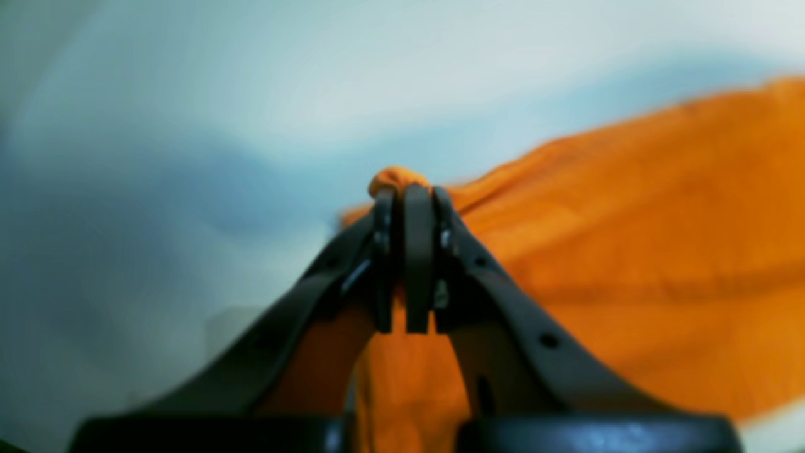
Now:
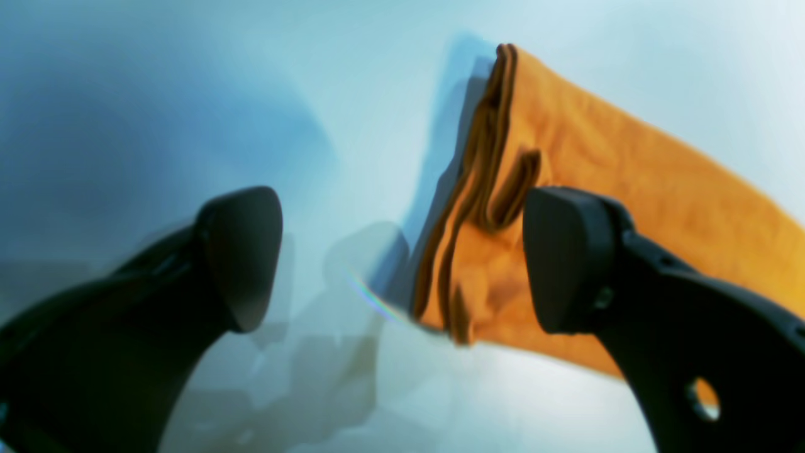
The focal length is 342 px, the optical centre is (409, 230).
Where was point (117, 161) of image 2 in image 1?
[138, 269]
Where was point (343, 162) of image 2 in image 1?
[285, 220]
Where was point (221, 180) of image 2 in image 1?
[202, 263]
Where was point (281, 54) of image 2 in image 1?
[218, 152]
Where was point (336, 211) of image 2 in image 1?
[290, 262]
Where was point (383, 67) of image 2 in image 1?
[298, 129]
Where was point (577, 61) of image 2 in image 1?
[488, 40]
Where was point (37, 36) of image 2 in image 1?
[74, 201]
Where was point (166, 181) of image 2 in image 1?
[169, 274]
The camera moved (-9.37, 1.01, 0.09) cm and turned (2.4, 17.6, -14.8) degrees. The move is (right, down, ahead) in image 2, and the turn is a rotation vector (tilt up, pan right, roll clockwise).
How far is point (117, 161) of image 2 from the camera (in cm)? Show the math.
In image 1: (138, 269)
Lens distortion: small
With the camera's turn undone = (138, 269) rotated by (-2.4, -17.6, 14.8) degrees = (-102, 186)
Shift in x = -102 − 117 = -219 px
Pixels from centre = -102 − 409 = -511 px
Depth = (focal length × move right − pixels from centre × move ahead) ÷ shift = (342 × (-9.37) − (-511) × 0.09) ÷ (-219) = (-3204.54 − (-45.99)) ÷ (-219) = -3158.55 ÷ (-219) = 14.4 cm
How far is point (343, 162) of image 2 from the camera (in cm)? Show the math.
In image 1: (285, 220)
Lens distortion: small
With the camera's turn undone = (285, 220) rotated by (-2.4, -17.6, 14.8) degrees = (155, 182)
Shift in x = 155 − 343 = -188 px
Pixels from centre = 155 − 409 = -254 px
Depth = (focal length × move right − pixels from centre × move ahead) ÷ shift = (342 × (-9.37) − (-254) × 0.09) ÷ (-188) = (-3204.54 − (-22.86)) ÷ (-188) = -3181.68 ÷ (-188) = 16.9 cm
